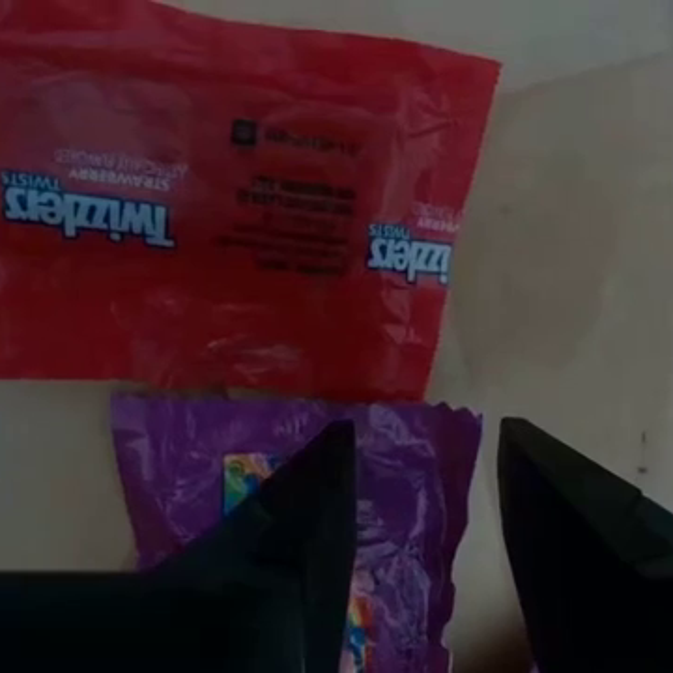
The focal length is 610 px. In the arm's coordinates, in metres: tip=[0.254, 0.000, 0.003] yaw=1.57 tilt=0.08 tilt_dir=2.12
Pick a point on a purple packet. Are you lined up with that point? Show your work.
Purple packet: pixel (395, 458)
Going straight down, the gripper lands at: (410, 429)
Offset right in the image ~ -0.003 m
Offset up in the image ~ -0.005 m
Image right, in the arm's axes = (cos(yaw), sin(yaw)) = (cos(1.57), sin(1.57)) = (0.001, 1.000)
Image up, in the arm's axes = (-sin(yaw), cos(yaw)) = (-1.000, 0.001)
Move = offset right * image right + offset up * image up = -0.003 * (0.001, 1.000) + (-0.005) * (-1.000, 0.001) = (0.005, -0.003) m
New position = tip + move = (0.254, 0.000) + (0.005, -0.003) = (0.259, -0.003) m
Length of the move = sqrt(0.005**2 + (-0.003)**2) = 0.006 m
Lined up (within 0.02 m)? 0.006 < 0.02, so yes
